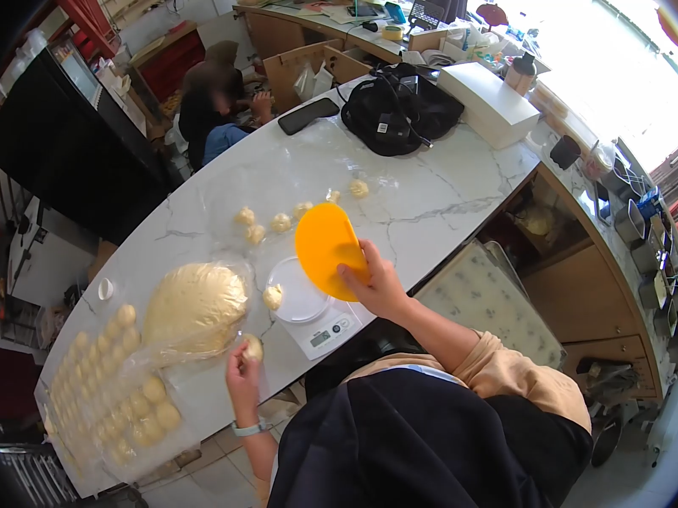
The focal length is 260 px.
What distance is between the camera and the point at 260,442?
0.332 metres

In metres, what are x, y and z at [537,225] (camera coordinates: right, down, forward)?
(0.817, -0.124, 0.849)

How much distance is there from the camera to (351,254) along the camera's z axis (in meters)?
0.354

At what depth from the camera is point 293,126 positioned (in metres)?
0.636

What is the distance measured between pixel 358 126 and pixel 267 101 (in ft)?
1.995

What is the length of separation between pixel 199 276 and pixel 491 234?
1214 mm

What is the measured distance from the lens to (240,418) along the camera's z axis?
1.173ft

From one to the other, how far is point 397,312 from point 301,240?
0.553 feet

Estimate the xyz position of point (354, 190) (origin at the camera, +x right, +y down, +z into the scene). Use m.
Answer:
(0.033, -0.140, 0.562)

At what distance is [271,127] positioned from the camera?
66.3 centimetres

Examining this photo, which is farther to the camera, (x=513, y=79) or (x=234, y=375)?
(x=513, y=79)

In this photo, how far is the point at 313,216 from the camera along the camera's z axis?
1.140 feet

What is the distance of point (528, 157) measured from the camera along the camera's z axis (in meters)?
0.585

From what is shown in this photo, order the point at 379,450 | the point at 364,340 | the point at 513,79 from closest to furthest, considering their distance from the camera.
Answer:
the point at 379,450
the point at 513,79
the point at 364,340

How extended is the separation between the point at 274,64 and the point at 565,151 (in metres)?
1.205

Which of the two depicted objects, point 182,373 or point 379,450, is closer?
point 379,450

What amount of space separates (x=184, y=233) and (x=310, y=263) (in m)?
0.397

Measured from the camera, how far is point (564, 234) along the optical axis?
2.656 ft

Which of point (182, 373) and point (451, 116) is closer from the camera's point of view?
point (182, 373)

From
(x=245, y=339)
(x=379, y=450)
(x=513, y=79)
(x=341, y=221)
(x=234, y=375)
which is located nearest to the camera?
(x=379, y=450)

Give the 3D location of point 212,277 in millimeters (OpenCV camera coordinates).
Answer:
(-247, 44, 467)

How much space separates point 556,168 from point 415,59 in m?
0.605

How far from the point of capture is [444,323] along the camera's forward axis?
0.348 m
